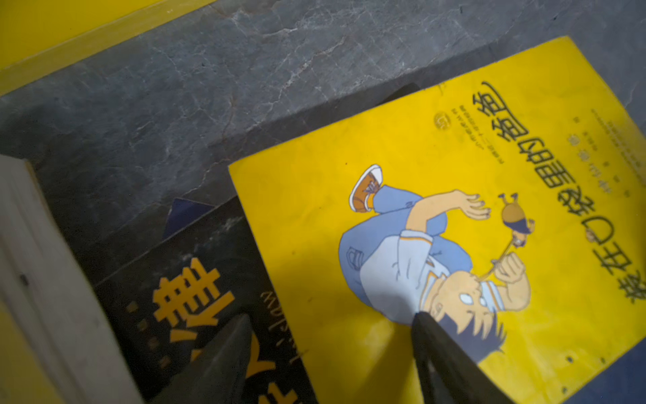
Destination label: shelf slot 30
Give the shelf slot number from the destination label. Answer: slot 30
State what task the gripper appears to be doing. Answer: The gripper seems to be reaching down to pick up or sort books.
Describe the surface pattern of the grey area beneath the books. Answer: marbled with thin pale veins
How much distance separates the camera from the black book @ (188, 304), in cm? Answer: ~9.7 cm
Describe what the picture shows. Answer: A dark two-fingered gripper hovers over a yellow book with a cartoon child on its cover, which overlaps a black book with orange-yellow lettering on a grey marbled surface.
